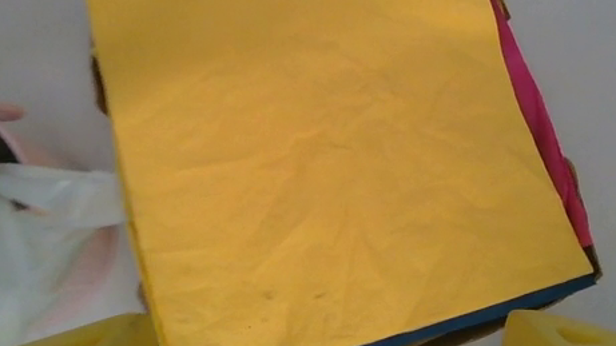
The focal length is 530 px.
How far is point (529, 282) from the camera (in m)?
0.245
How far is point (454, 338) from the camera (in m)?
0.236
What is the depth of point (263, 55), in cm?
25.8
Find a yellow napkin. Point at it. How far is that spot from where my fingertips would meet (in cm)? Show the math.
Where the fingertips would meet: pixel (330, 339), depth ≈ 9.4 cm
Yellow napkin: pixel (340, 190), depth ≈ 24.9 cm
Forward = object depth − fingertip depth = 24.9 − 9.4 = 15.5 cm
Right of the fingertips ≈ 0.7 cm
Down from the fingertips ≈ -1.3 cm
Straight-line distance = √(forward² + right² + down²) = √(15.5² + 0.7² + (-1.3)²) = 15.6 cm
